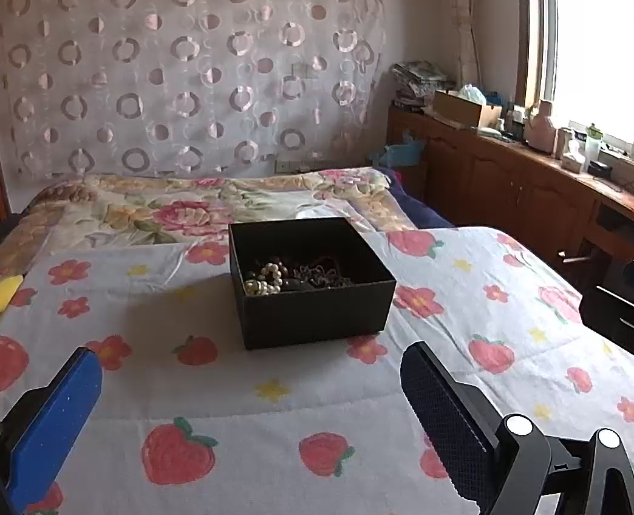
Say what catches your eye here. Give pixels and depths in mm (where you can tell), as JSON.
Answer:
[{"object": "black open box", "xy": [311, 281]}, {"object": "floral quilt", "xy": [211, 207], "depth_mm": 1204}]

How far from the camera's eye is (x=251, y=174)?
2.19 metres

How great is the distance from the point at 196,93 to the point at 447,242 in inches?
70.78

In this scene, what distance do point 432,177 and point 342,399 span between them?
191.9 centimetres

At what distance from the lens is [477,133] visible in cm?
164.1

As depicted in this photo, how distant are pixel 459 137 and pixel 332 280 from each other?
1667 mm

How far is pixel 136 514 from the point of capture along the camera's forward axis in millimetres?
161

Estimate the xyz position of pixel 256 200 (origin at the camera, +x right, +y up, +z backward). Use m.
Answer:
(-0.210, 0.201, -1.288)

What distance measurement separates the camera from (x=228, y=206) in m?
1.23

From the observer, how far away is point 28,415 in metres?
0.06

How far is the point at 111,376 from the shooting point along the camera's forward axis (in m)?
0.25

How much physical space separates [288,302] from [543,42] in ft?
7.20

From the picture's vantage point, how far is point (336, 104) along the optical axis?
6.955ft

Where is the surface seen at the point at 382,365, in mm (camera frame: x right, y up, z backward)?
(56, -89, -298)

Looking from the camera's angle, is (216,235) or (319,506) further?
(216,235)

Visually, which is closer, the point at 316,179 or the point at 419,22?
the point at 316,179

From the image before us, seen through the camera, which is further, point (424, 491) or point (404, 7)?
point (404, 7)

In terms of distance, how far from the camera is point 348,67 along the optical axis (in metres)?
2.03
